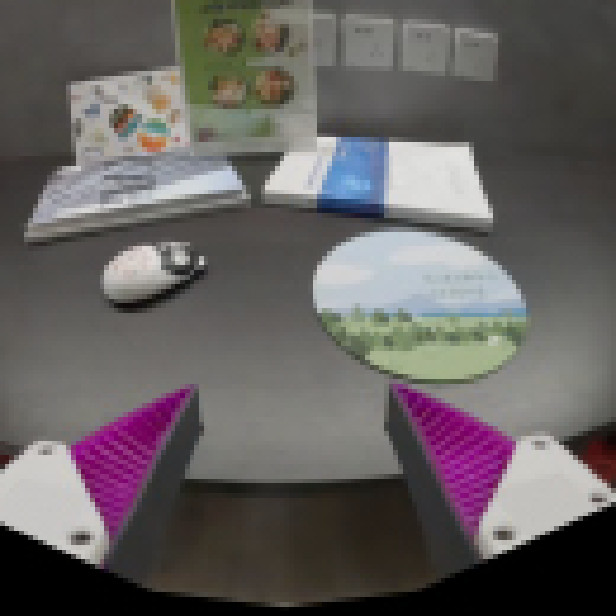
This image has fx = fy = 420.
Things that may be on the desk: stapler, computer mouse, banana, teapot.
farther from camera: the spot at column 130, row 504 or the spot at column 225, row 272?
The spot at column 225, row 272.
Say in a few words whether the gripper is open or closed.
It is open
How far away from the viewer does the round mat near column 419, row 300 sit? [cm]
38.6cm.
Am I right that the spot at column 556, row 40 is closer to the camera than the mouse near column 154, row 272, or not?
Nope.
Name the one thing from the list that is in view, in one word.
Mouse
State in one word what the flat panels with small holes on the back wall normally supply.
Electricity
